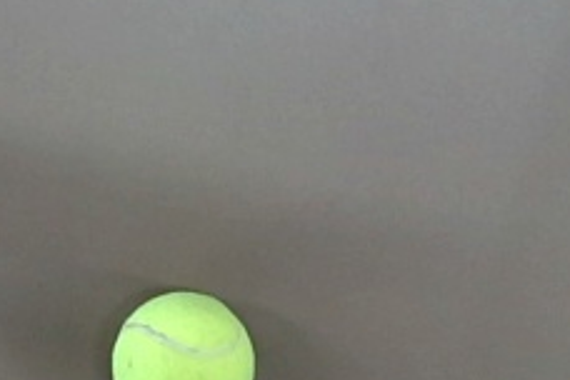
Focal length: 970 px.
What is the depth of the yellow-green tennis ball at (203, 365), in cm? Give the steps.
Real size ≈ 6.9 cm
Opposite edges: (113, 365), (253, 365)
Size in the image = 253 - 113 = 140 px
Distance = focal length × real size / size in the image = 970 × 6.9 / 140 = 47.8 cm
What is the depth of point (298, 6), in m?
0.476
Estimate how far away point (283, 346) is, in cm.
50.2
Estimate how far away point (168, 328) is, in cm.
47.3
